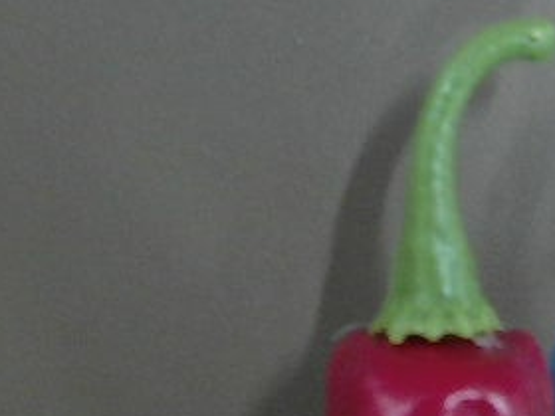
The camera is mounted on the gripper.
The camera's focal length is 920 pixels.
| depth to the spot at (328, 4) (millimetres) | 156 |
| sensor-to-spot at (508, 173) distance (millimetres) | 158 |
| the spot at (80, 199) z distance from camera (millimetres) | 164 |
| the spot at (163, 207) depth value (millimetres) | 163 |
